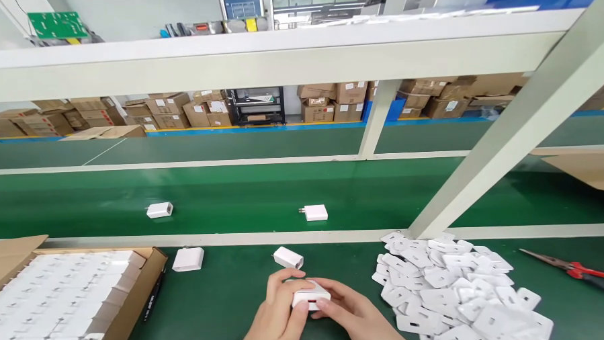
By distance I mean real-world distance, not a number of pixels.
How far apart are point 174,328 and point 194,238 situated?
0.228 m

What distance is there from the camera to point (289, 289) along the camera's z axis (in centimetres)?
25.3

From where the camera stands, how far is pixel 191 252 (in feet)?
1.350

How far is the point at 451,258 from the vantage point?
1.359 ft

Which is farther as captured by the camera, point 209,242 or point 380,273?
point 209,242

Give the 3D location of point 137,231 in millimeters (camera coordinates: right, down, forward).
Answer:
(-463, 225, 533)

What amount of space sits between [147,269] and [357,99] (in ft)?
9.996

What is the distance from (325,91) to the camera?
3059 millimetres

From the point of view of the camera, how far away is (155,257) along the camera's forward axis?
0.371 metres

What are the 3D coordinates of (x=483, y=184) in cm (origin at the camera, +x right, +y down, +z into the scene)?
(27.5, 3.3, 35.3)

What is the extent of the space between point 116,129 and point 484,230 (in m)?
1.943

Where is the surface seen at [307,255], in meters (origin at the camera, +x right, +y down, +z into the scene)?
(0.013, 0.244, 0.433)

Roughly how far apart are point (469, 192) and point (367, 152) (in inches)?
18.60

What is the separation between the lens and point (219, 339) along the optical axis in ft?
0.945

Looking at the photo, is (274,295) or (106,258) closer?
(274,295)

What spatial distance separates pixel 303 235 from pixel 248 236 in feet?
0.424

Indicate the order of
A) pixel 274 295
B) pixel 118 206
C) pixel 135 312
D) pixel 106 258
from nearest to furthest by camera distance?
pixel 274 295 < pixel 135 312 < pixel 106 258 < pixel 118 206

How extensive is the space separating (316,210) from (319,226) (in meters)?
0.057

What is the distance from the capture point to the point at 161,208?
21.67 inches

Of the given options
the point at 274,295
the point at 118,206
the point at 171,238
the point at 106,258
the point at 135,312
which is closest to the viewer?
the point at 274,295

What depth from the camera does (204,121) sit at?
3270 millimetres

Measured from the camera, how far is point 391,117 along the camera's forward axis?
10.717 feet
